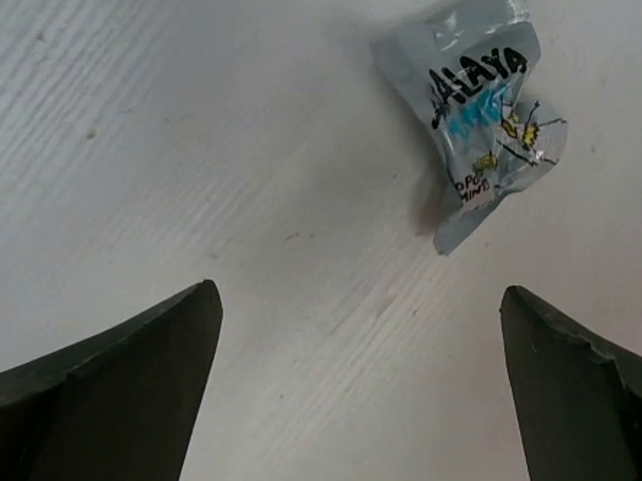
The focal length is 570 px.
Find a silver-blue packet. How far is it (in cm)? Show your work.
Pixel: (486, 116)
Opposite edges: (444, 9), (505, 197)
Size in pixels = sqrt((505 - 444)^2 + (197 - 9)^2) = 198 px
Actual size ≈ 8.4 cm
Depth = focal length * actual size / size in pixels = 570 * 8.4 / 198 = 24.2 cm
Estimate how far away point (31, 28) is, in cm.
20.2
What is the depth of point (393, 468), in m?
0.28
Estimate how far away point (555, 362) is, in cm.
10.3
